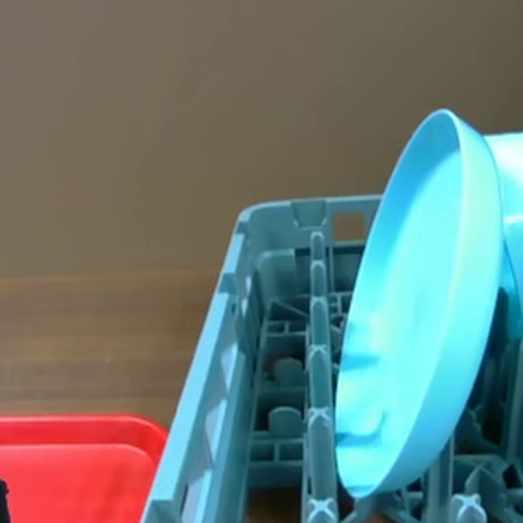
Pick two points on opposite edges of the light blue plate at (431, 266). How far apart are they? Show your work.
True span ≈ 15.1 cm
Edge pixels: (377, 490), (468, 126)
Span in pixels = √((468 - 377)² + (490 - 126)²) = 375 px
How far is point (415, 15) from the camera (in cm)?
53.2
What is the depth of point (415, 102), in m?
0.563
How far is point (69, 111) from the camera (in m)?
0.587
